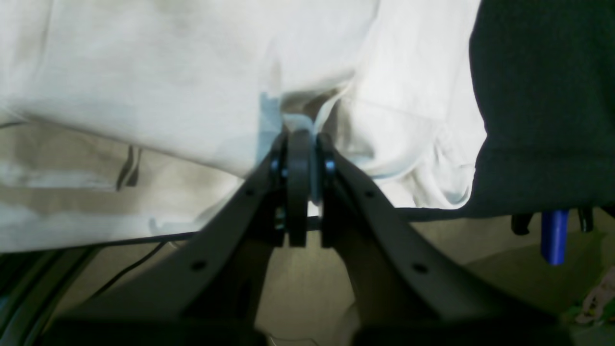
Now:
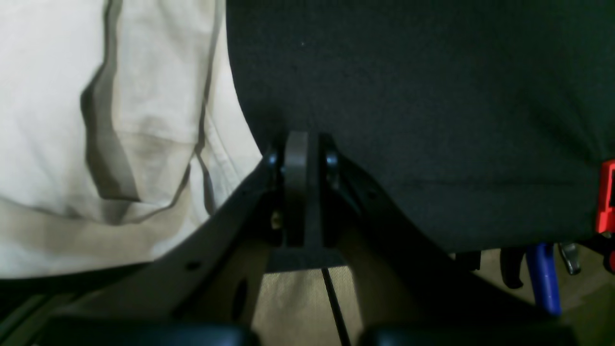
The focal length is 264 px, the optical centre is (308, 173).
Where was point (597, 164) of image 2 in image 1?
out of view
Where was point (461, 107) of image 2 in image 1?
[541, 75]
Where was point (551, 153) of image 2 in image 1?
[611, 126]
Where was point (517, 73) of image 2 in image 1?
[608, 40]
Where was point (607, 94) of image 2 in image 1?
out of view
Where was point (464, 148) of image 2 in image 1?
[531, 119]
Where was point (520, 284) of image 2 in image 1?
[527, 232]
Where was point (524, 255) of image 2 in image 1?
[540, 209]
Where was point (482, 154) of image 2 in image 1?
[546, 124]
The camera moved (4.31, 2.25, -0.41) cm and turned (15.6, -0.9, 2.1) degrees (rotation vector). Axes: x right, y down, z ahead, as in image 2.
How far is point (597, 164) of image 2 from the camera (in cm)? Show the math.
In image 1: out of view, so can't triangulate
Estimated depth ≈ 19.0 cm
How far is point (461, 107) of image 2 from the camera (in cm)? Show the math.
In image 1: (541, 75)
Lens distortion: small
Corrected for the turn = (541, 75) rotated by (-15.6, 0.9, -2.1) degrees = (531, 142)
Parallax in x = 531 - 461 = 70 px
Pixels from centre = 531 - 308 = 223 px
Depth = (focal length · move right - pixels from centre · move ahead) / parallax = (264 · 4.31 - 223 · (-0.41)) / 70 = (1137.84 - (-91.43)) / 70 = 1229.27 / 70 = 17.6 cm
